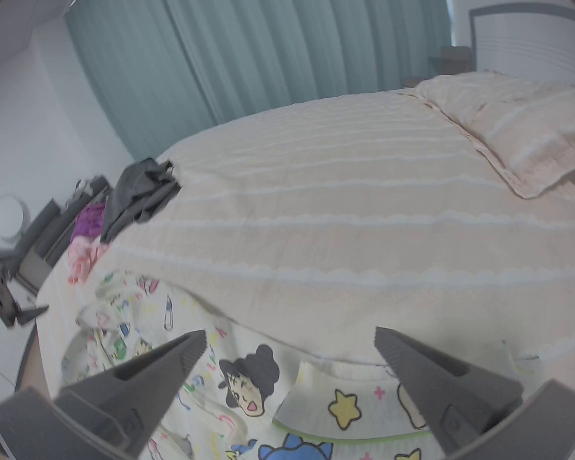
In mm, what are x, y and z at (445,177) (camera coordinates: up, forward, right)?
(80, 221, 231)

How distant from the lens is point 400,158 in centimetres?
28.2

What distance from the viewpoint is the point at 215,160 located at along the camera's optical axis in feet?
1.79

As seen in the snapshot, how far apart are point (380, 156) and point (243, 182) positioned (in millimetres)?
260

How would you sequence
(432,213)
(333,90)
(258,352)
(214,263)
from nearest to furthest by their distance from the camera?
(258,352) < (432,213) < (214,263) < (333,90)

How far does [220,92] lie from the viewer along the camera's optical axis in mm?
1242

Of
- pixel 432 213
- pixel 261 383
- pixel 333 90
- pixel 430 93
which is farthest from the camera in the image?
pixel 333 90

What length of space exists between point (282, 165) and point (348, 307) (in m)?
0.31

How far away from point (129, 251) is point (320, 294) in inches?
16.01

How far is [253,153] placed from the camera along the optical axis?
0.48 m

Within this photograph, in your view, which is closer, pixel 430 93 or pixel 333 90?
pixel 430 93

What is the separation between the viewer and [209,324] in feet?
0.49

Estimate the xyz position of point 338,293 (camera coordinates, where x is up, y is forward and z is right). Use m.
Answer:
(-0.057, 0.161, 0.046)

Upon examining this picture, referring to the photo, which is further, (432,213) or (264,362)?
(432,213)

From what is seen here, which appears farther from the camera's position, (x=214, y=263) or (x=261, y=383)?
(x=214, y=263)

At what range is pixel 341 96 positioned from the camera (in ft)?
2.69

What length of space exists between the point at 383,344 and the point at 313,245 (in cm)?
13.6

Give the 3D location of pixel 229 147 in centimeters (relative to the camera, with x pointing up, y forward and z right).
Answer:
(28.5, 60.8, -20.1)

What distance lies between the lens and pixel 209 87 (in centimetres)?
121.4

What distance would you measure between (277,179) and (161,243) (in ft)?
0.81

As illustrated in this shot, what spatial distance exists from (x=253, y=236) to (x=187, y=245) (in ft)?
0.39

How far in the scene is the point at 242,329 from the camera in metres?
0.16

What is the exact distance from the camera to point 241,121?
98.9 centimetres
